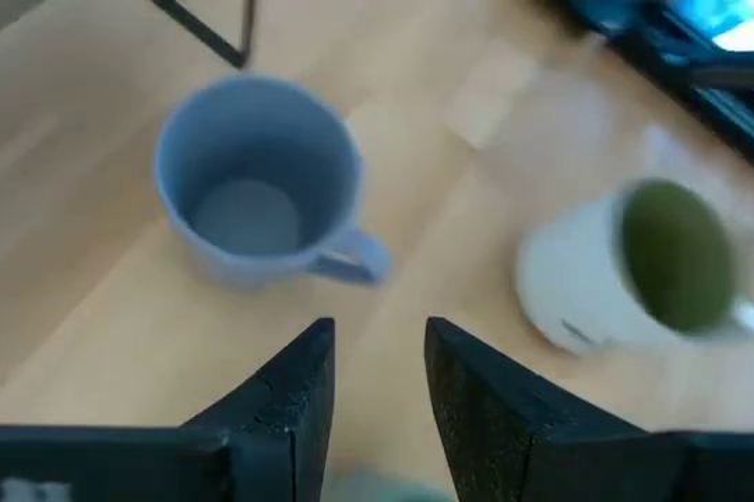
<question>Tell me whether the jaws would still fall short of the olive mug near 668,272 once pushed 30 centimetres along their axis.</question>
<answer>No</answer>
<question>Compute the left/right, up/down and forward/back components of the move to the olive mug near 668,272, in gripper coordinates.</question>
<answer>It's 21.1 centimetres right, 5.8 centimetres down and 18.2 centimetres forward in the gripper's frame.</answer>
